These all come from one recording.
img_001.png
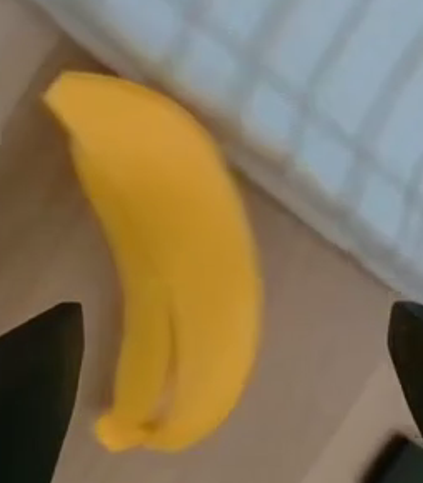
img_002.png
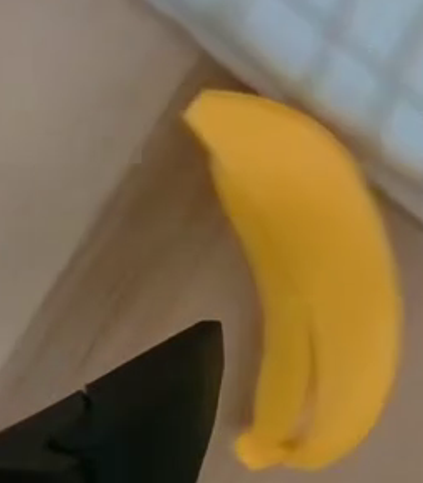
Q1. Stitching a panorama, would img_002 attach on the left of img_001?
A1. yes

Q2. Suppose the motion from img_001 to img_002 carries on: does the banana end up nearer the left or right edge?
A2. right

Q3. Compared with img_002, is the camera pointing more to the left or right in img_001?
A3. right

